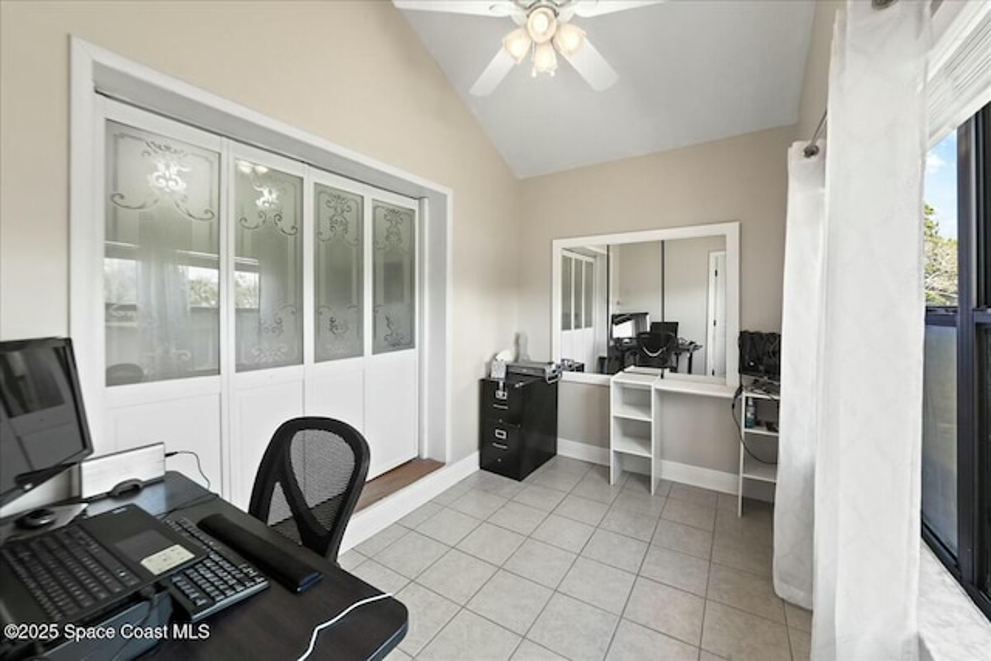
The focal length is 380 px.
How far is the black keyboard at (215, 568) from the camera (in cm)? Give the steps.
Edges: (192, 522), (192, 622)
True size: about 21.4 cm
Apparent size = 622 - 522 = 100 px
Distance from the camera = focal length * true size / apparent size = 380 * 21.4 / 100 = 81.3 cm
